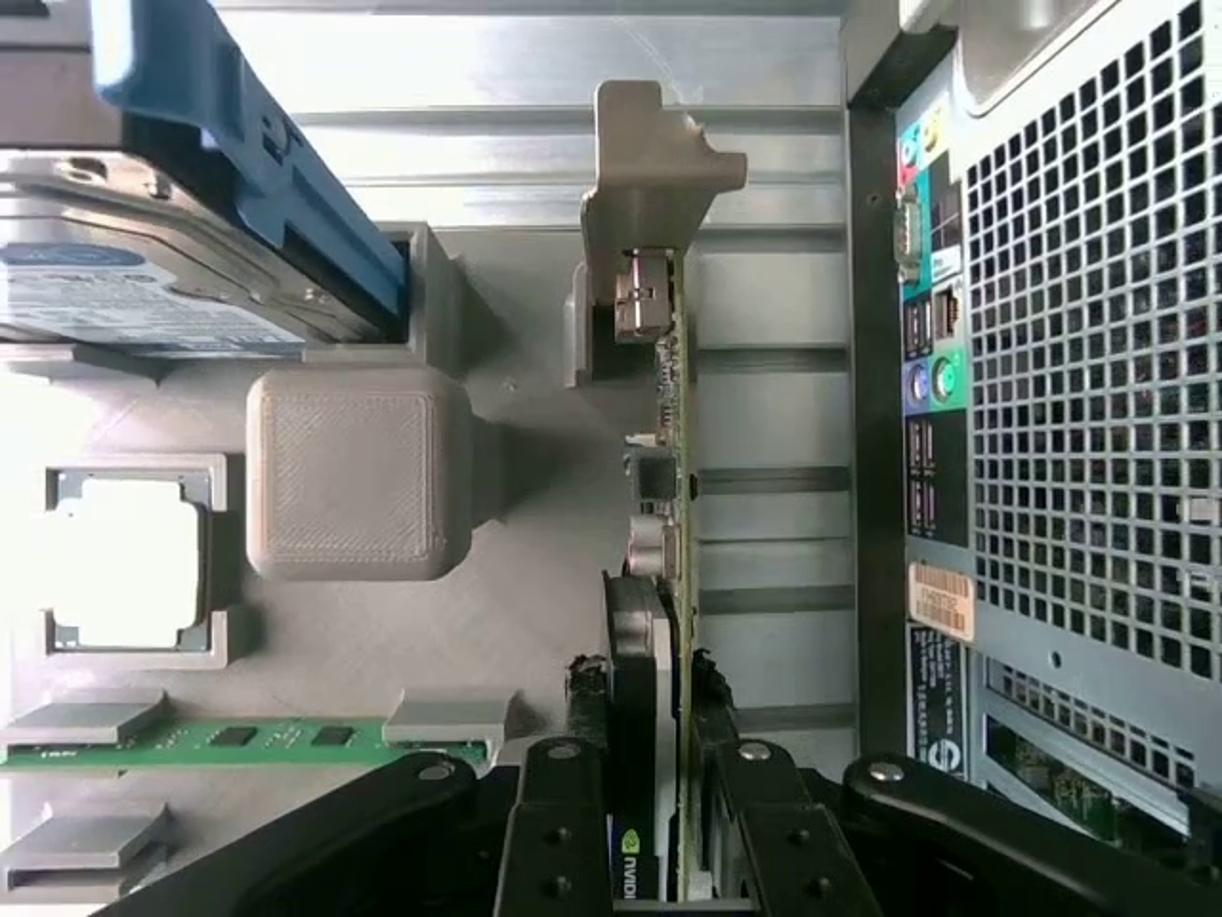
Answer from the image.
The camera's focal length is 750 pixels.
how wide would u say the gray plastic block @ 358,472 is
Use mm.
30 mm
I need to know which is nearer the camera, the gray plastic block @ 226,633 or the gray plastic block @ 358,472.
The gray plastic block @ 358,472
